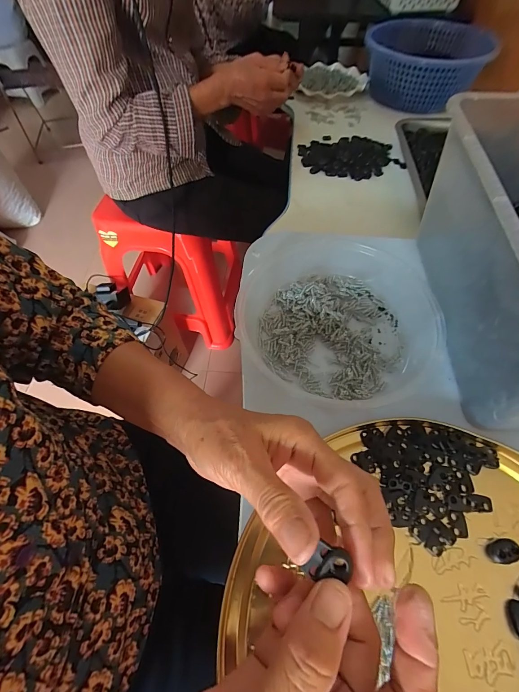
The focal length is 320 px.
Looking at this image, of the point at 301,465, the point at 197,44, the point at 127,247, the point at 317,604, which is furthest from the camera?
the point at 127,247

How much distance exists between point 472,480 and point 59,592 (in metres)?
0.325

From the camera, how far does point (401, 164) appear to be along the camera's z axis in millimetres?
615

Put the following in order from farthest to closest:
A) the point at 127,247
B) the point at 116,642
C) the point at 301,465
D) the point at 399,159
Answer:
the point at 127,247, the point at 399,159, the point at 116,642, the point at 301,465

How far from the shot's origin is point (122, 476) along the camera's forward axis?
1.093 feet

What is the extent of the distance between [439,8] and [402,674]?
50.48 inches

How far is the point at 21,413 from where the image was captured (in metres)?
0.193

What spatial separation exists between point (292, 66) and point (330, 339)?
0.612 meters

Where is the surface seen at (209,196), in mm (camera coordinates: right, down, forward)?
(-116, -347, 742)

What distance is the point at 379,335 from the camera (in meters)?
0.339

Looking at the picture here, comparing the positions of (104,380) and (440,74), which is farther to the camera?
(440,74)

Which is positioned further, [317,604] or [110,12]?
[110,12]

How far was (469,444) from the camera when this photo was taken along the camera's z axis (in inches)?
10.94

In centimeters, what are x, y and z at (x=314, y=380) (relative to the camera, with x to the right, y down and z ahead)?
(5.3, 3.3, 30.9)

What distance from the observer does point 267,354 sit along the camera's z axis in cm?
32.6

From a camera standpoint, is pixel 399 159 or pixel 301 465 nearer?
pixel 301 465

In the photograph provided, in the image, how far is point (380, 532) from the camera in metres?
0.184

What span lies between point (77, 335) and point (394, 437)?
0.297 metres

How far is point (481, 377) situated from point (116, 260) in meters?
0.907

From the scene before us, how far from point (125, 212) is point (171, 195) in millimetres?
156

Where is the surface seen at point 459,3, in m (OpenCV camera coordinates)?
(0.522, -0.893, 0.835)

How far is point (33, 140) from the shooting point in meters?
1.979

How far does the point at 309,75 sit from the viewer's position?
31.17 inches
